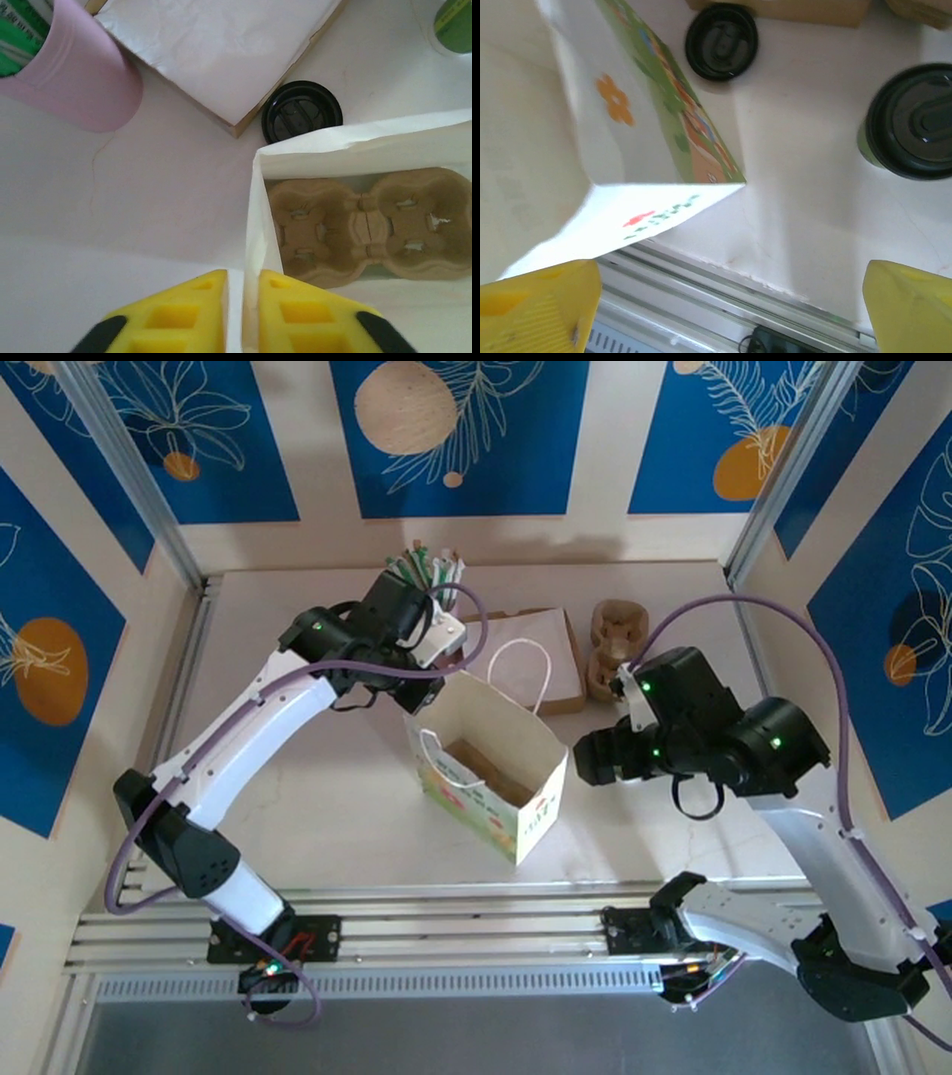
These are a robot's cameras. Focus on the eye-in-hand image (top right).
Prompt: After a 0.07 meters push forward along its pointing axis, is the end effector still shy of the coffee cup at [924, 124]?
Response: Yes.

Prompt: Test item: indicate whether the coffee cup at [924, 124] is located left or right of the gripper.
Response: I'd say right.

